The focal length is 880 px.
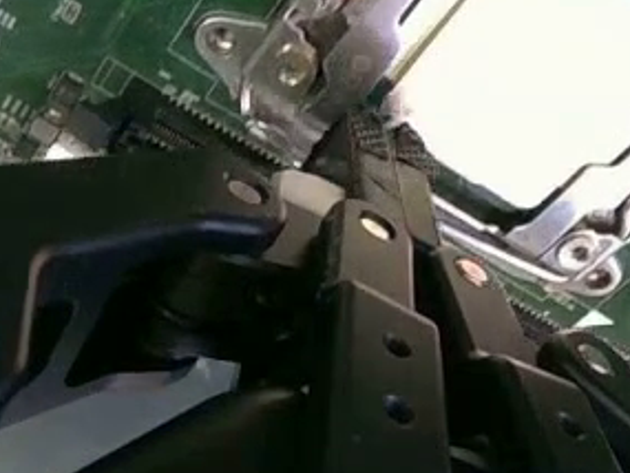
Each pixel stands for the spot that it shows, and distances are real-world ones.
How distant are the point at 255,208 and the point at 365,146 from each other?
0.041 m

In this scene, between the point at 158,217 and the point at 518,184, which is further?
the point at 518,184

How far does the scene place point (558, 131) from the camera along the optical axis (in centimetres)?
15.8

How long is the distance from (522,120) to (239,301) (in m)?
0.073

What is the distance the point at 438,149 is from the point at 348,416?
0.090 m

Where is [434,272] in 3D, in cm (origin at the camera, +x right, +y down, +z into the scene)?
(1.7, 0.5, 12.3)

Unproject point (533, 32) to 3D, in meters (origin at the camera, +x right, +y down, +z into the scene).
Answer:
(0.037, -0.034, 0.146)

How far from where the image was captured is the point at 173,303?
4.15 inches

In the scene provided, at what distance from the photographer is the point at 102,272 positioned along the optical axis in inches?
3.62

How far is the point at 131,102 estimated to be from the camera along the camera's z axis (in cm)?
16.1

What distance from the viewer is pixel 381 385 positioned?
0.085 meters

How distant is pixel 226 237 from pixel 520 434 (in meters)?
0.039

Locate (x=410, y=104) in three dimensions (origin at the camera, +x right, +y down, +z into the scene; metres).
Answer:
(0.017, -0.023, 0.156)

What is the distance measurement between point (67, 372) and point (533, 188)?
0.329 feet

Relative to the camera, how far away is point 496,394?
9.9 centimetres

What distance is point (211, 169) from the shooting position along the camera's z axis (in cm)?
11.1

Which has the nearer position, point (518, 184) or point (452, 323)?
point (452, 323)

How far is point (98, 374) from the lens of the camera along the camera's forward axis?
10.1 centimetres

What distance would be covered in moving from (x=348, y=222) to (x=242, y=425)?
41 millimetres

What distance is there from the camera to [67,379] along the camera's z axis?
0.098 meters
